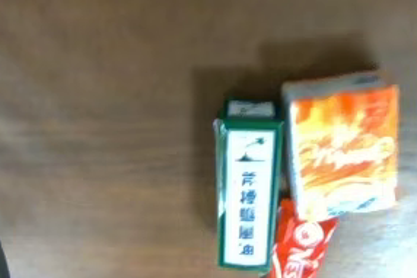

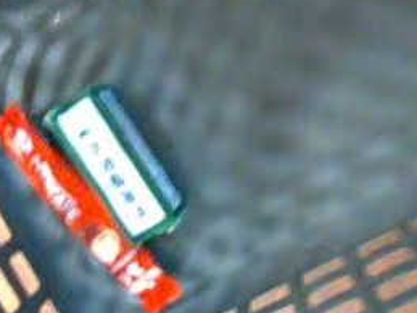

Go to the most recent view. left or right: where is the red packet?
Left
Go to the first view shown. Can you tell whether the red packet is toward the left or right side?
Right
